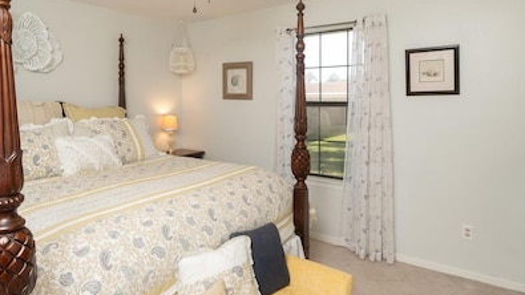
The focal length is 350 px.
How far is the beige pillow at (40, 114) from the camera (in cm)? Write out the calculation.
Edge pixels: (17, 113), (62, 111)
Physical span ≈ 38.6 cm
Span in the image = √((62 − 17)² + (113 − 111)²) = 45 px
Depth = focal length × physical span / span in the image = 350 × 38.6 / 45 = 300.2 cm
